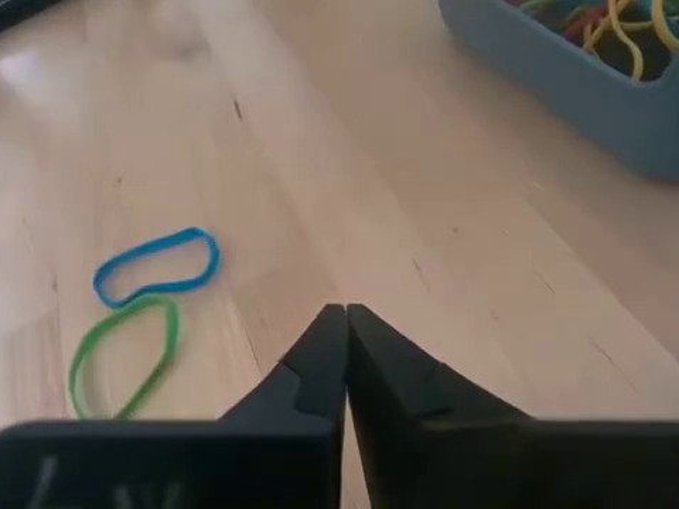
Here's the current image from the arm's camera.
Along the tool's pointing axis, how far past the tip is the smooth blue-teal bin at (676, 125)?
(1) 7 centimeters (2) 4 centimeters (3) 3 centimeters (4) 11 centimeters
1
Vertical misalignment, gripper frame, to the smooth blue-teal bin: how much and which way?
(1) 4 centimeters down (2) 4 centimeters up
2
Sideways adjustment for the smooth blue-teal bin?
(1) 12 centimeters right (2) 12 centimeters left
1
